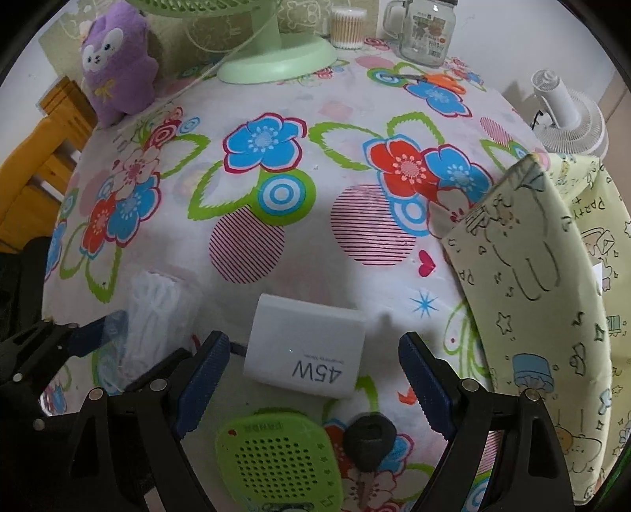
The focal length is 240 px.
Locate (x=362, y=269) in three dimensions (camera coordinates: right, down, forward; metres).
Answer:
(0.031, 0.000, 0.150)

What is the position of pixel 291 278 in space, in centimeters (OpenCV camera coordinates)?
(-1.4, 0.6, 15.0)

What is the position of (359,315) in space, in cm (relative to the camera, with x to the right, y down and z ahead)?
(2.3, 2.3, 11.7)

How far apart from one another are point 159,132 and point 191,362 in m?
0.27

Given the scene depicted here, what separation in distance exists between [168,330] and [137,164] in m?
0.20

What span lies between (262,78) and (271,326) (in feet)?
0.94

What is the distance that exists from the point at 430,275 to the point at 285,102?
0.22 meters

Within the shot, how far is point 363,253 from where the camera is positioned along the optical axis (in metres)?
0.15

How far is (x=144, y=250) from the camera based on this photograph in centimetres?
16.2

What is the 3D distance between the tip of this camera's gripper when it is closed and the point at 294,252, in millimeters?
56

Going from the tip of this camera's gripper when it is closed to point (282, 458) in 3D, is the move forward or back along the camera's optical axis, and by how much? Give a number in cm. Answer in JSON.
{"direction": "back", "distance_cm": 2.0}

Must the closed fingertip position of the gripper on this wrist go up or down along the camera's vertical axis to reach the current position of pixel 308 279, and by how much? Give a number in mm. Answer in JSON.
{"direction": "up", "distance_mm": 31}

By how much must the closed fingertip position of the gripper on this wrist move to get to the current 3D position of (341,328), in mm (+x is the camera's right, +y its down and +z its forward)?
(12, -8, -15)

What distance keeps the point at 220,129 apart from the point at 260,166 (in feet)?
0.25

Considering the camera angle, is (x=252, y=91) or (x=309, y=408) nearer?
(x=309, y=408)

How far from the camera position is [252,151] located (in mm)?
186

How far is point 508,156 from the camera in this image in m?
0.18

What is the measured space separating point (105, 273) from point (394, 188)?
255 mm

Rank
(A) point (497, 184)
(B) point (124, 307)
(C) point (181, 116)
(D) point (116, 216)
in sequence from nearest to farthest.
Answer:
(A) point (497, 184)
(B) point (124, 307)
(D) point (116, 216)
(C) point (181, 116)

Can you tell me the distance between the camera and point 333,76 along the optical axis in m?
0.23

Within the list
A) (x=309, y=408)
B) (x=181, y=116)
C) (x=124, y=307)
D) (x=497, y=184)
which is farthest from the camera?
(x=181, y=116)

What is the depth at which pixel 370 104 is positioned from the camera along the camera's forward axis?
0.668 ft

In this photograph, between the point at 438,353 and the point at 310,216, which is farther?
the point at 310,216

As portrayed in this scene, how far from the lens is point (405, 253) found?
0.15 meters

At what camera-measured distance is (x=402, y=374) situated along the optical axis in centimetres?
12.9

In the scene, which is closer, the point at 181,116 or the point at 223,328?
the point at 223,328

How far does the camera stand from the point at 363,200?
165 millimetres
